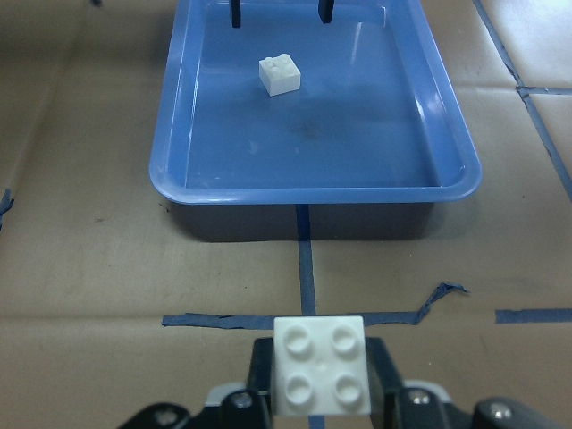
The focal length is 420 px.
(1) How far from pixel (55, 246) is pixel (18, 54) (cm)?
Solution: 25.1 cm
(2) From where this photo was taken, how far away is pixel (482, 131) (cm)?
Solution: 39.8 cm
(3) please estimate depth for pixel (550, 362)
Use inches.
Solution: 11.1 in
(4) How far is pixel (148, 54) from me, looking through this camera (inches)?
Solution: 17.4 in
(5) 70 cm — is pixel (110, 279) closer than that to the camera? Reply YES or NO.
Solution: YES
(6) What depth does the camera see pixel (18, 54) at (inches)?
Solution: 17.2 in
